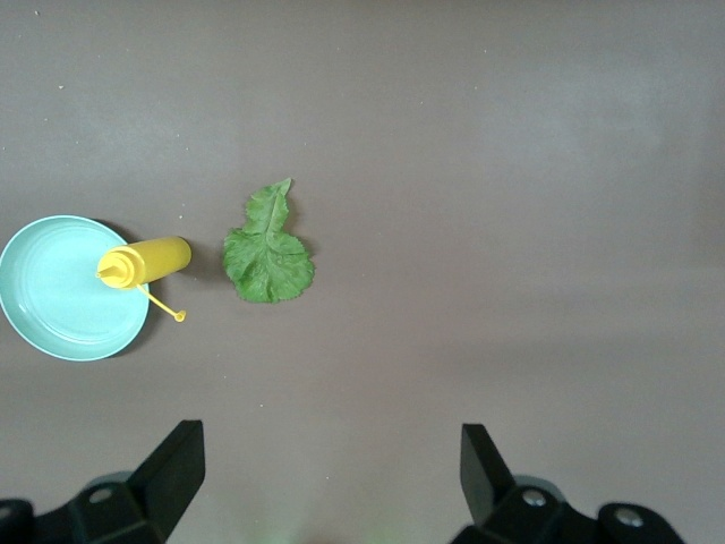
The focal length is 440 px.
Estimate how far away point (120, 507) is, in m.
0.102
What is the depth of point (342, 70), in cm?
56.4
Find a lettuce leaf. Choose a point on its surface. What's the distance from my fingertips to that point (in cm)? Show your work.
Where the fingertips would meet: at (336, 433), depth ≈ 16.4 cm
Lettuce leaf: at (269, 248), depth ≈ 59.0 cm
Forward = object depth - fingertip depth = 59.0 - 16.4 = 42.6 cm
Right of the fingertips ≈ -11.9 cm
Down from the fingertips ≈ -9.4 cm
Total distance = √(forward² + right² + down²) = √(42.6² + (-11.9)² + (-9.4)²) = 45.2 cm
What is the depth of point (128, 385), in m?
0.633
